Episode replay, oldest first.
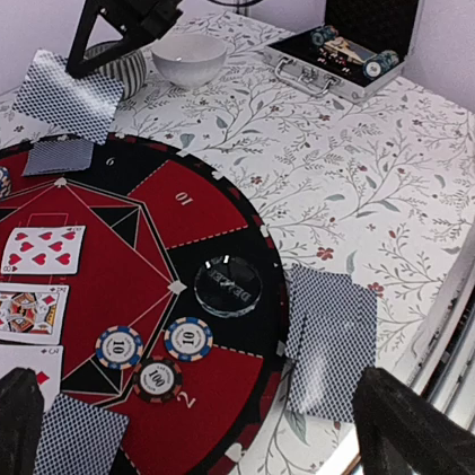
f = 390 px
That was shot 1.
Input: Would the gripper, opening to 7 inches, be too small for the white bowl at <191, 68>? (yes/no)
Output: No
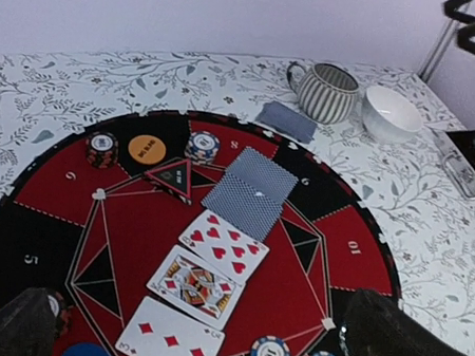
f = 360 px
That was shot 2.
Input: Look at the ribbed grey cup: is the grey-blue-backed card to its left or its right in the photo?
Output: Left
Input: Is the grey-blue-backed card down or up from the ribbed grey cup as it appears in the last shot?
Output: Down
